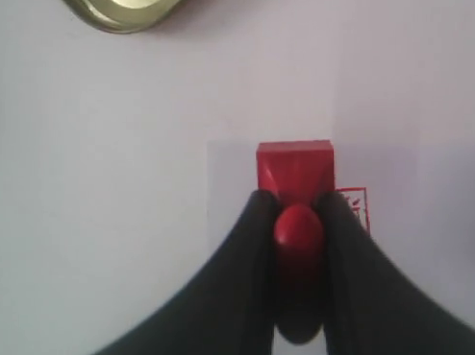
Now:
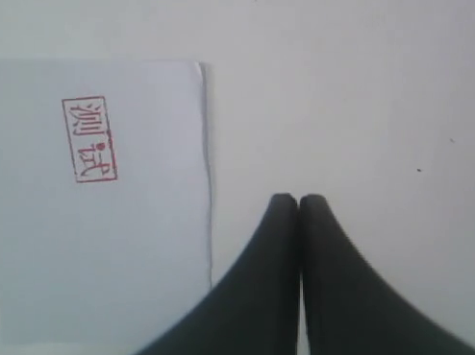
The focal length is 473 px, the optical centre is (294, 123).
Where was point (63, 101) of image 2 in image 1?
hidden
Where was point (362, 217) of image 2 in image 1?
out of view
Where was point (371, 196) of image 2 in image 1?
out of view
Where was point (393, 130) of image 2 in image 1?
out of view
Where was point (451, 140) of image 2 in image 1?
out of view
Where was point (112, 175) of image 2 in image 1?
hidden
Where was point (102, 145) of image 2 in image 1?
hidden
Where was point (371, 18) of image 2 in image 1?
out of view
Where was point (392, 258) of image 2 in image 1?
out of view
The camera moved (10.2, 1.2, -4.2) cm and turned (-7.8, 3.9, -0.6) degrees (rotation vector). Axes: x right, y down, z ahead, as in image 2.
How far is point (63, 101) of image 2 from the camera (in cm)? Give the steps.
In image 1: hidden, so can't triangulate
Estimated depth: about 23.0 cm
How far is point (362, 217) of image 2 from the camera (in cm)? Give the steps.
In image 1: out of view, so can't triangulate
Estimated depth: about 22.8 cm
